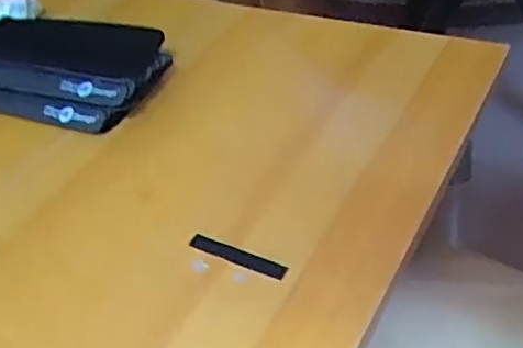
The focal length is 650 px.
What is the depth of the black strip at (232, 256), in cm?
40.0
